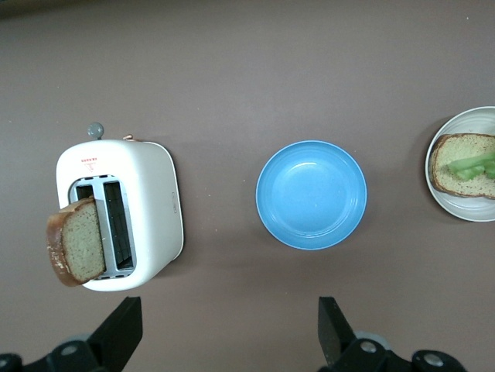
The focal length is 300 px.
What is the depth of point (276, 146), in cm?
55.6
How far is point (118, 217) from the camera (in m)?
0.46
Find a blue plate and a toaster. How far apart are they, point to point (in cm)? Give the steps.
Blue plate: at (312, 184), depth ≈ 55.1 cm
Toaster: at (128, 173), depth ≈ 41.8 cm
Offset across the image ≈ 28.5 cm
Depth offset = 55.1 - 41.8 = 13.3 cm
Straight-line distance = √(offset across the image² + depth offset²) = √(28.5² + 13.3²) = 31.5 cm
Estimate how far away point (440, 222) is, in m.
0.55
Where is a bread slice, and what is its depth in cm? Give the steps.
Location: (73, 229)
Edge pixels: (68, 206), (80, 284)
Span in pixels = √((80 - 68)² + (284 - 206)²) = 79 px
True span ≈ 10.1 cm
Distance = focal length · true span / span in pixels = 300 · 10.1 / 79 = 38.4 cm
